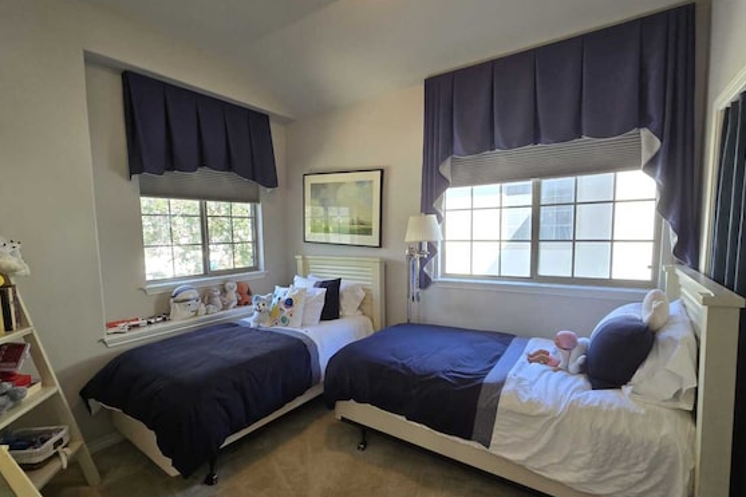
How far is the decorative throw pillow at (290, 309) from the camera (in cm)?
295.3
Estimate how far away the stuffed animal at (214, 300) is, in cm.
317.4
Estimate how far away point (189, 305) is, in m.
2.912
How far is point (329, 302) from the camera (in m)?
3.191
